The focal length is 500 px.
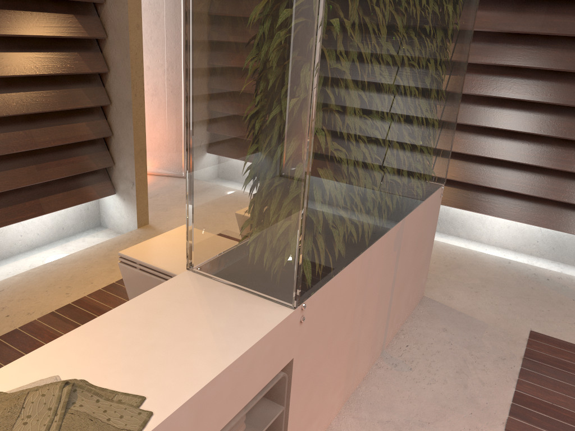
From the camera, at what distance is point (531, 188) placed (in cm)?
312

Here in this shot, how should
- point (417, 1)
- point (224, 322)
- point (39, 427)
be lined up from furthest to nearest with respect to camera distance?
point (417, 1), point (224, 322), point (39, 427)

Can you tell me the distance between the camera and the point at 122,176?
3.13 m

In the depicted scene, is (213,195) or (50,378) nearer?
(50,378)

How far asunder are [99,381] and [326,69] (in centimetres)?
78

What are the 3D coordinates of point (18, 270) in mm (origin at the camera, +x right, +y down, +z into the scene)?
(-1466, 302, 2717)

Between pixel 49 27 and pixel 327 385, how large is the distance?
2.27 metres

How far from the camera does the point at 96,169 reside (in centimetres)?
303

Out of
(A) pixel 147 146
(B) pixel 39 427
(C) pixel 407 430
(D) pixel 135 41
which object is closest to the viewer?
(B) pixel 39 427

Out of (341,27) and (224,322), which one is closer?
(341,27)

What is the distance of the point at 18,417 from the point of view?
0.80 meters

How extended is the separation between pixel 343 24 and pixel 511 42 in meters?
2.37

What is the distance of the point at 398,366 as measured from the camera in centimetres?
204

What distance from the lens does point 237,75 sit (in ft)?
3.70

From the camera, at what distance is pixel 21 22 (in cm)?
246

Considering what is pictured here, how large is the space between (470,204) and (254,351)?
2.63m

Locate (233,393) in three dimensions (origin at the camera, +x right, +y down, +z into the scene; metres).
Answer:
(-0.11, 0.38, 1.06)

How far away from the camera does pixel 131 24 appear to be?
110 inches

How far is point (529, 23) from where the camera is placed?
2.90 meters

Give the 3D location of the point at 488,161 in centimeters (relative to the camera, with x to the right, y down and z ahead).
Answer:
(132, -35, 327)

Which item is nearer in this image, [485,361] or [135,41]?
[485,361]

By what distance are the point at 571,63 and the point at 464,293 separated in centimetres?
146

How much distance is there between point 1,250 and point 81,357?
216 cm
